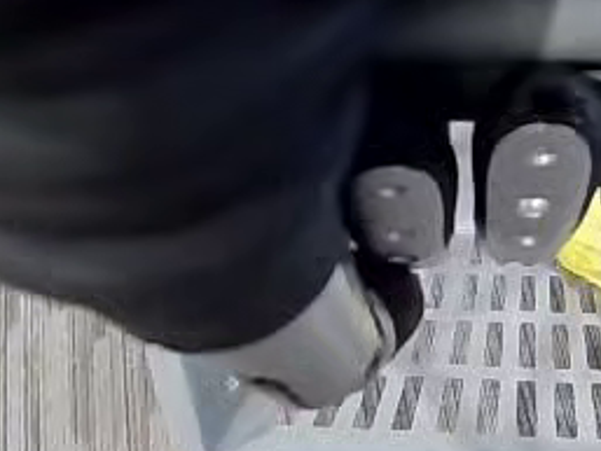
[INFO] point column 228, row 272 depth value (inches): 3
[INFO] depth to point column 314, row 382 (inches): 4
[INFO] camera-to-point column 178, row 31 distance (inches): 2
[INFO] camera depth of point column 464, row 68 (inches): 3
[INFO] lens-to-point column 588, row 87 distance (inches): 3
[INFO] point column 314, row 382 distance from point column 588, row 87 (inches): 2
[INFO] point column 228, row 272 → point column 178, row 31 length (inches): 1
